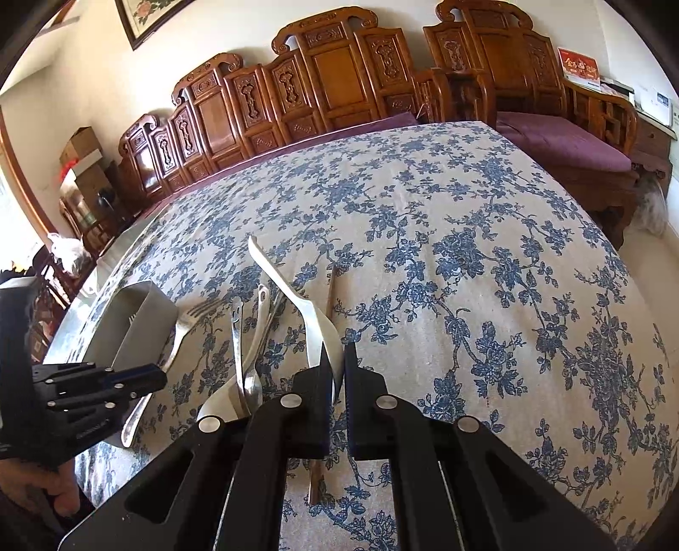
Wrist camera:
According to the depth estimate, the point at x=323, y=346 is 11.7 centimeters from the camera.
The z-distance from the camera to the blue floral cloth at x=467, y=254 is 22.0 centimeters.
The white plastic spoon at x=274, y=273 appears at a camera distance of 16.9 centimeters.
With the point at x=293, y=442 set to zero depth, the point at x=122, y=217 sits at 133.1 centimeters.
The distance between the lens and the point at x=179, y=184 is 138.1 centimeters.
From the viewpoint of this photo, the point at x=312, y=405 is 7.9 centimeters away.
